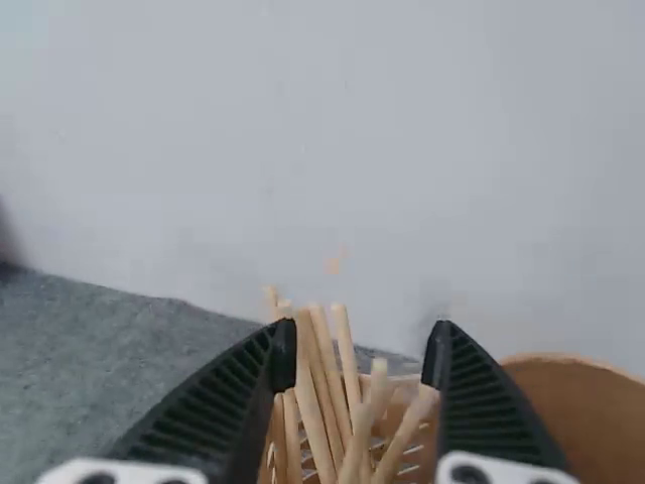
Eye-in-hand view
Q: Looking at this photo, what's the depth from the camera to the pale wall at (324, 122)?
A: 12.2 inches
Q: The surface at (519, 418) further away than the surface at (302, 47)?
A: no
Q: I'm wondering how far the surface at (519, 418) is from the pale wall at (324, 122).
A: 10.1 inches
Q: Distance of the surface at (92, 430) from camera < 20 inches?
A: yes
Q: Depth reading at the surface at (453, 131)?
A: 11.4 inches
